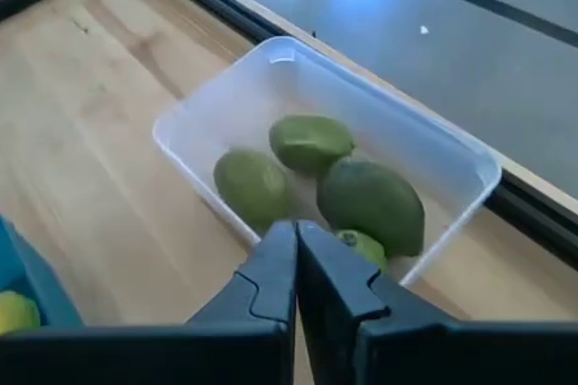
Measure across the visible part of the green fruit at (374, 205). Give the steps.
Actual size ≈ 6.6 cm
Edge pixels: (324, 178), (423, 231)
Apparent size = √((423 − 324)² + (231 − 178)²) = 112 px
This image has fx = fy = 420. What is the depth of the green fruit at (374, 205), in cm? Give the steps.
Depth = focal length × actual size ÷ apparent size = 420 × 6.6 ÷ 112 = 24.8 cm
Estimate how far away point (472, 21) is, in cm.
163.0
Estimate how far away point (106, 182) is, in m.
0.346
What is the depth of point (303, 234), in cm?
9.3
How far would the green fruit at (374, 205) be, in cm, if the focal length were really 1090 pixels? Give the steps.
Depth = focal length × actual size ÷ apparent size = 1090 × 6.6 ÷ 112 = 64.2 cm
